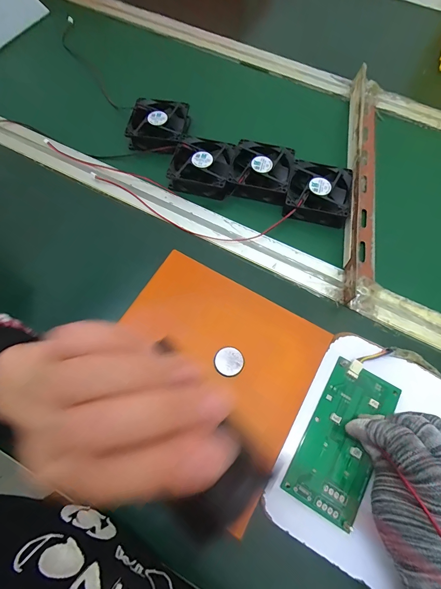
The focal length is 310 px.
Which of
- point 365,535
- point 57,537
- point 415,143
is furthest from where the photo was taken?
point 415,143

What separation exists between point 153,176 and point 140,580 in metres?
0.47

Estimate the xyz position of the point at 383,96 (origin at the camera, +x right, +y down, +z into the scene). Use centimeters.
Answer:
(26.1, -31.7, 49.0)

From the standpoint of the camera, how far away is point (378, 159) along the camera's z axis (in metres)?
0.49

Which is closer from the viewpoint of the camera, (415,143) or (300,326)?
(300,326)

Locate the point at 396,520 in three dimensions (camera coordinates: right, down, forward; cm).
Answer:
(12.5, 16.1, 21.8)

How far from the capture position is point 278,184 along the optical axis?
0.40 metres

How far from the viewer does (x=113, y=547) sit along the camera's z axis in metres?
0.23

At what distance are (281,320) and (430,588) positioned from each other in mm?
227

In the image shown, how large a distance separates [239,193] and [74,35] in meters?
0.47

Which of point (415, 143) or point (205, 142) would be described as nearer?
point (205, 142)

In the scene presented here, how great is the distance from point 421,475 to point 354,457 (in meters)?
0.07

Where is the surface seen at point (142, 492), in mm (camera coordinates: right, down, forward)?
(-28, 70, 109)

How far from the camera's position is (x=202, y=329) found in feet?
1.09

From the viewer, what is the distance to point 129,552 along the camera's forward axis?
0.23 metres

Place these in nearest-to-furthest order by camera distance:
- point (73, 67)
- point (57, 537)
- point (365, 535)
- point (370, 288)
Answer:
point (57, 537), point (365, 535), point (370, 288), point (73, 67)

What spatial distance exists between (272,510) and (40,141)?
0.54 m

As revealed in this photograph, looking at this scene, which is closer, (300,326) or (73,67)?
(300,326)

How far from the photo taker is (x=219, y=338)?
33.4 centimetres

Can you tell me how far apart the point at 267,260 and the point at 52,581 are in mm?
329

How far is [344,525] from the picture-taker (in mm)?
258

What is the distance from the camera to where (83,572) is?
192 mm

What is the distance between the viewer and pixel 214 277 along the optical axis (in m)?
0.36
